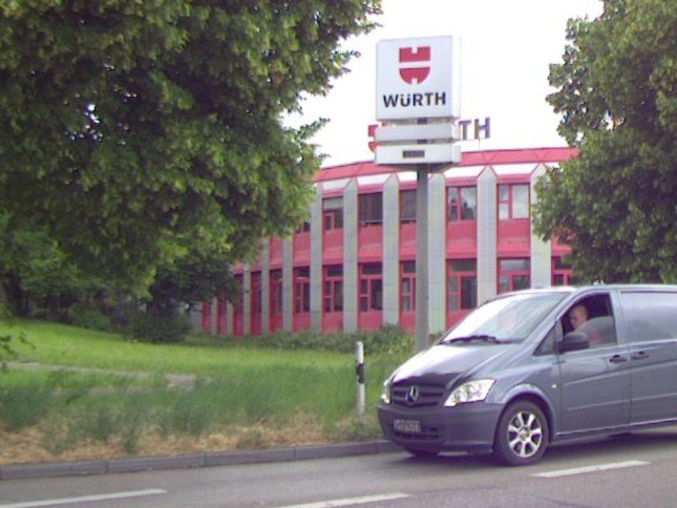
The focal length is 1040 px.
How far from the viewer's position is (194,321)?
56.7 meters

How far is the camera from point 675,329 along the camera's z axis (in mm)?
11520

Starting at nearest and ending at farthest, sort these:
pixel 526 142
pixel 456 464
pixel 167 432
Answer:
pixel 456 464 < pixel 167 432 < pixel 526 142

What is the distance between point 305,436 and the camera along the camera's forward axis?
474 inches

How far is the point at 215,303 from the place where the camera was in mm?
53914

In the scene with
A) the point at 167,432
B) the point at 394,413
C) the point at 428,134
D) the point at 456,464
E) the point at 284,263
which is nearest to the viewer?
the point at 456,464

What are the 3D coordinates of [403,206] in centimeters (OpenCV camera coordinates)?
(284, -190, 4387)

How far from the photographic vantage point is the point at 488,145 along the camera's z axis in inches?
1603

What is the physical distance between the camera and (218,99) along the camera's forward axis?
42.6 ft

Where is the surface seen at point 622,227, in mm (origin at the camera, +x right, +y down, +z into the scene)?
(5129, -470, 18279)

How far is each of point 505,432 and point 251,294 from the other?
40543 mm

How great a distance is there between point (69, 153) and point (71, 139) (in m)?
0.29

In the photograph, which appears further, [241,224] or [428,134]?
[428,134]

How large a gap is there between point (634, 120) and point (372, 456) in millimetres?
10635

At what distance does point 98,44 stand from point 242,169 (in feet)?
9.33

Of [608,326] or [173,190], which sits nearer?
[608,326]

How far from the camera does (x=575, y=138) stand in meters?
20.4

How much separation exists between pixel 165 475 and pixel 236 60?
4210mm

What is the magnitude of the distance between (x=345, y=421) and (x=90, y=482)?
149 inches

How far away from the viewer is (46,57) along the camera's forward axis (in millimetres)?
9674

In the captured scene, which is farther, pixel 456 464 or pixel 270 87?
pixel 270 87

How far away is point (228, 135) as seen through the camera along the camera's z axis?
496 inches

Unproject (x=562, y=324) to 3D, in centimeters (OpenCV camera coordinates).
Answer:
(265, 80, 1207)
